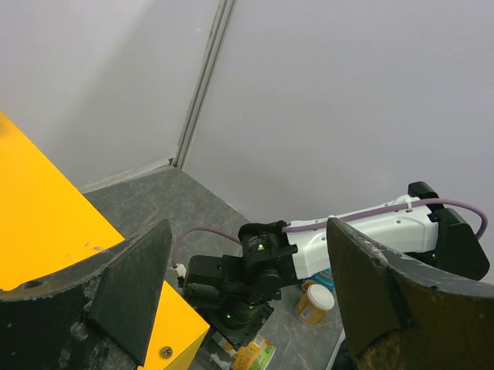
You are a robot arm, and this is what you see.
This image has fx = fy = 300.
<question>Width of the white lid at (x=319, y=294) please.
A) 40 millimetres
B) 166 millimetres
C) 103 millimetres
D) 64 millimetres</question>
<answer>D</answer>
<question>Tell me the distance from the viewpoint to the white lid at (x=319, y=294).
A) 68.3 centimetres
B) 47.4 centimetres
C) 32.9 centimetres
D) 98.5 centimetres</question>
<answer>A</answer>
